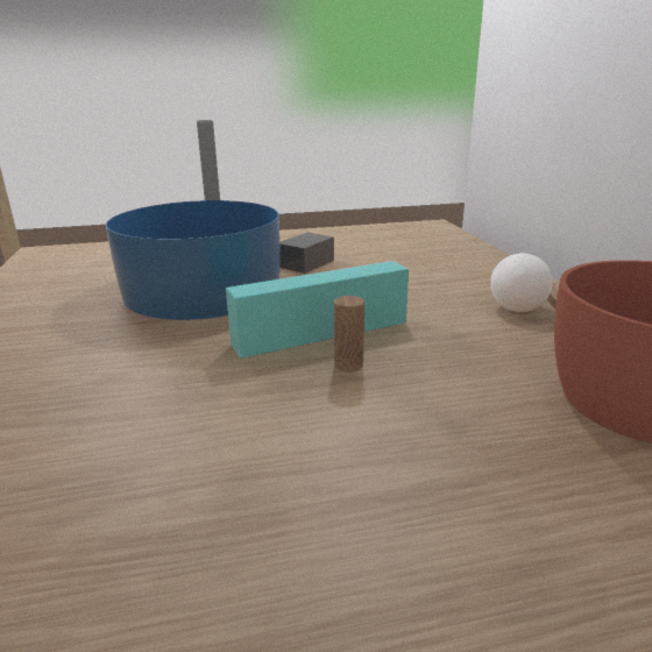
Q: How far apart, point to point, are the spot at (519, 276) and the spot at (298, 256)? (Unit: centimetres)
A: 30.4
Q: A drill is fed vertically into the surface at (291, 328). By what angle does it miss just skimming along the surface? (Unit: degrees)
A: 0
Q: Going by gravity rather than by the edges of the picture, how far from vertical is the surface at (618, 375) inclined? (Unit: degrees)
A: 7
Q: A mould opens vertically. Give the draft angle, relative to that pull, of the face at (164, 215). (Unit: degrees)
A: 0
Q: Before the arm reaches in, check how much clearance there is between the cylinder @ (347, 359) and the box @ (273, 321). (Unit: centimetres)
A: 4.5
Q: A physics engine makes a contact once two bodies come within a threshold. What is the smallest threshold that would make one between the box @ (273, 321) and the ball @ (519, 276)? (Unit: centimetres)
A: 10.5
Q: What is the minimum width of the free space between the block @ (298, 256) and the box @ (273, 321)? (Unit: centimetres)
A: 17.6
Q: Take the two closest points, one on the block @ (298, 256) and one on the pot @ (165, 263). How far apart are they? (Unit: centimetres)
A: 2.5
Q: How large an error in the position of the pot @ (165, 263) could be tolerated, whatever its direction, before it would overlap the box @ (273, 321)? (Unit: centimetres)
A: 7.4
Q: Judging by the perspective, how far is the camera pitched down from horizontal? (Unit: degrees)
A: 24
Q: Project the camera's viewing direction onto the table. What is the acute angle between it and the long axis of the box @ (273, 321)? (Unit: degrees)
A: 65
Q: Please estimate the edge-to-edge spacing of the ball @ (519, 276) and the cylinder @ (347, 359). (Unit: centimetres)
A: 19.3
